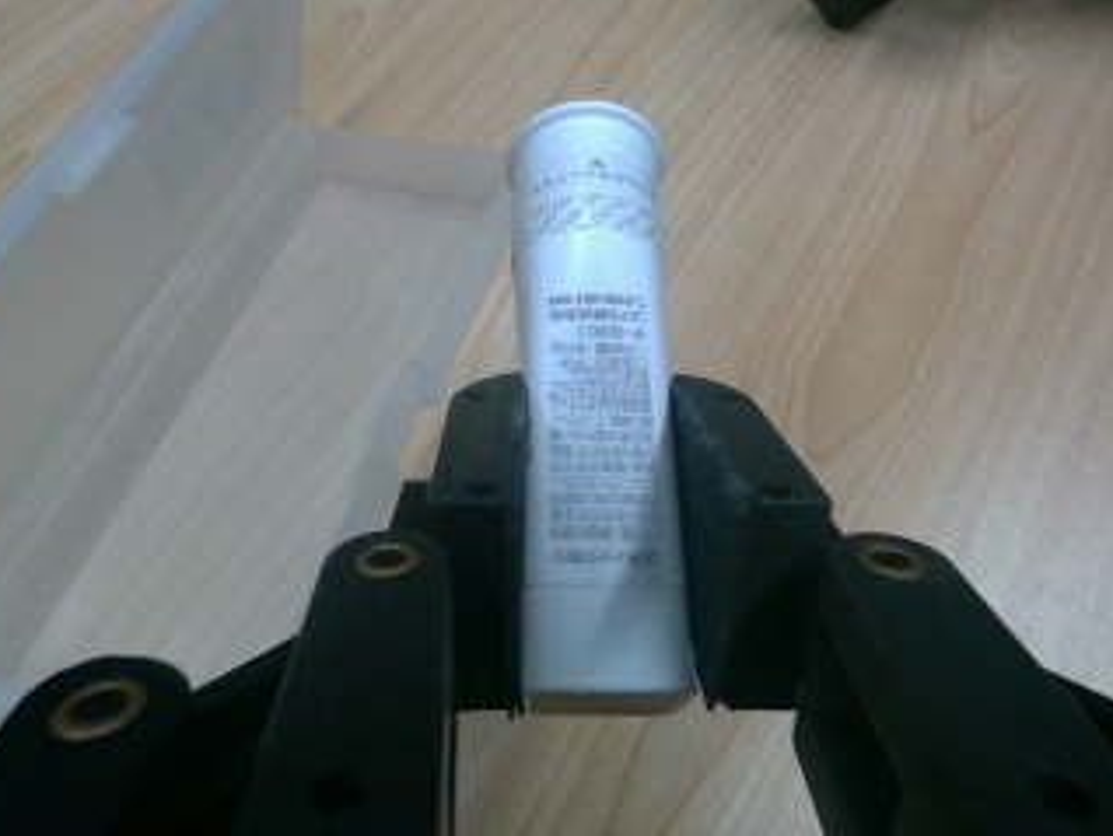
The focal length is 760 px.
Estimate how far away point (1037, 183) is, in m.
0.217
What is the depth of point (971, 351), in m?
0.192
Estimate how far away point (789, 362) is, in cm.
19.5
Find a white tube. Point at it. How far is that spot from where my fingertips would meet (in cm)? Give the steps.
Where the fingertips would meet: at (590, 467), depth ≈ 11.4 cm
White tube: at (589, 330), depth ≈ 9.9 cm
Ahead = object depth − fingertip depth = 9.9 − 11.4 = -1.5 cm
Right of the fingertips ≈ -0.1 cm
Down from the fingertips ≈ -1.9 cm
Distance = √(ahead² + right² + down²) = √((-1.5)² + (-0.1)² + (-1.9)²) = 2.4 cm
